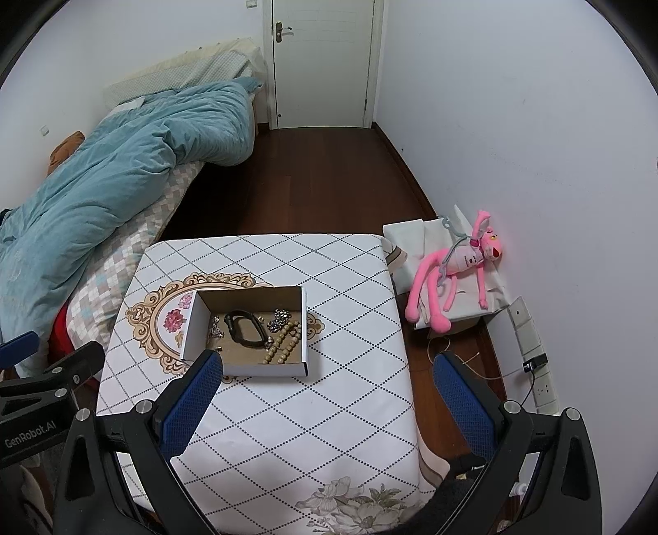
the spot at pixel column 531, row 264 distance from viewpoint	0.56 metres
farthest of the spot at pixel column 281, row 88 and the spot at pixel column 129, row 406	the spot at pixel column 281, row 88
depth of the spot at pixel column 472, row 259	0.74 metres
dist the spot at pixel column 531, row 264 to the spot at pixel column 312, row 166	1.41 metres
